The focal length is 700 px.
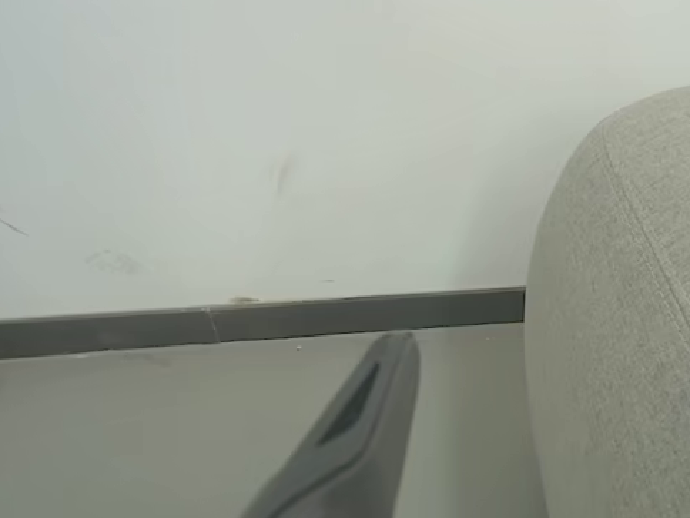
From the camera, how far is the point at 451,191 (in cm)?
72.2

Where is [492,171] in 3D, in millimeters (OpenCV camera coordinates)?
(145, -88, 706)

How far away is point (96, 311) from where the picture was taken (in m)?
0.847

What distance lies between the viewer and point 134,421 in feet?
2.511

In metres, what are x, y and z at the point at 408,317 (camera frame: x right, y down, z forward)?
(0.070, 0.064, 0.802)

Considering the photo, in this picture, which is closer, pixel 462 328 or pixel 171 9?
pixel 171 9

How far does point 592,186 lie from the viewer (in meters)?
0.392

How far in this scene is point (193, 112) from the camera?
2.319 feet

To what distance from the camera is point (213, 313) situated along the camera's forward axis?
0.833 m

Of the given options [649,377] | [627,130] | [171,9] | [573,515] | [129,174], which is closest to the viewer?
[649,377]

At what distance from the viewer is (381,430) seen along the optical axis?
0.297 feet

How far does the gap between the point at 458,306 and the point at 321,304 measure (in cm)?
15.3

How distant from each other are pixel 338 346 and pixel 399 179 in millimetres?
211

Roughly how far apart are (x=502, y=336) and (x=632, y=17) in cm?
35.8

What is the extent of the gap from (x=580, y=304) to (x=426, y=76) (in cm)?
35.7

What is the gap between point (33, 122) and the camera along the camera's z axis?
73.1 centimetres

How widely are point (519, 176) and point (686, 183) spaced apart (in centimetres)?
38.5

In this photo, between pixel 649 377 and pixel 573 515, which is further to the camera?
pixel 573 515

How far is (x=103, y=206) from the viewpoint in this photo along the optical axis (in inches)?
30.42

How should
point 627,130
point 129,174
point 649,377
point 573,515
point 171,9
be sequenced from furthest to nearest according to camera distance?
1. point 129,174
2. point 171,9
3. point 627,130
4. point 573,515
5. point 649,377

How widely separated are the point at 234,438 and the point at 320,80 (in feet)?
1.150

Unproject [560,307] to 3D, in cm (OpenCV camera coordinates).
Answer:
(12.4, 2.6, 39.7)

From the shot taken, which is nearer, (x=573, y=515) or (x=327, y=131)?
(x=573, y=515)
